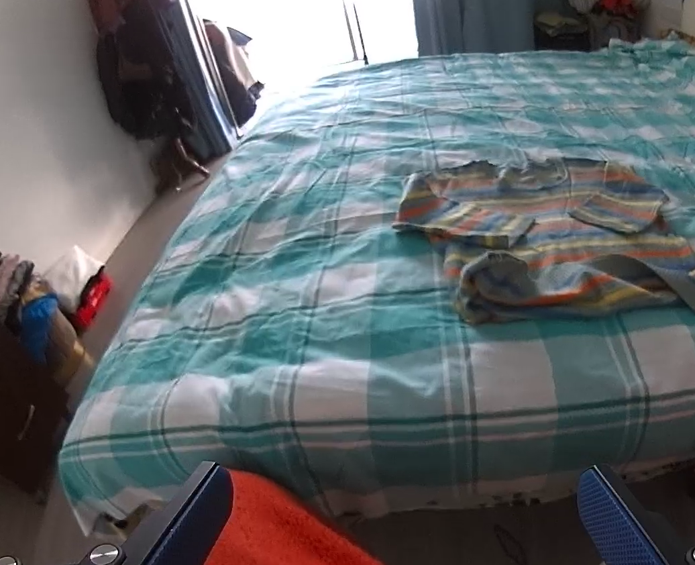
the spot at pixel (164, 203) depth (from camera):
240.9cm.
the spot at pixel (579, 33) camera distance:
193.9cm.
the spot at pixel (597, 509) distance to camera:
8.2cm.
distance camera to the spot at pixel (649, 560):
5.2cm.
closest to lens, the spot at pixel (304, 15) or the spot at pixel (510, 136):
The spot at pixel (510, 136).
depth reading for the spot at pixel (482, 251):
50.9cm.
